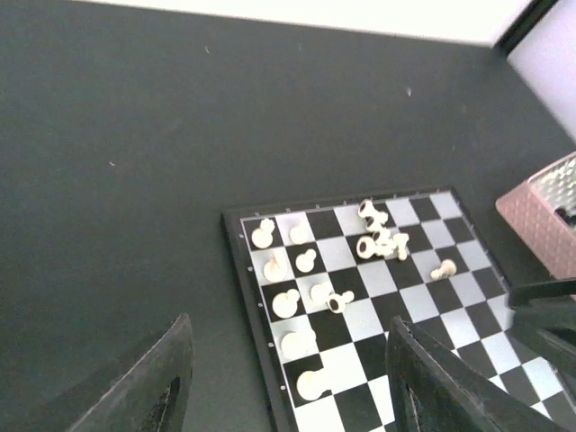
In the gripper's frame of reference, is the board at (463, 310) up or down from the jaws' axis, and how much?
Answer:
down 6.0 inches
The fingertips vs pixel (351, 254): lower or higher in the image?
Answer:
lower
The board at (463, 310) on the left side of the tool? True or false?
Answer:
false
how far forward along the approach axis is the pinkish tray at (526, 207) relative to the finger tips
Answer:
12.4 inches
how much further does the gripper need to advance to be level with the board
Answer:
7.7 inches
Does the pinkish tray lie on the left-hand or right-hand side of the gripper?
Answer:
right
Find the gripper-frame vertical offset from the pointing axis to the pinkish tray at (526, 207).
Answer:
down 3.8 inches
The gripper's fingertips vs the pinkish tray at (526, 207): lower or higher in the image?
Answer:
lower
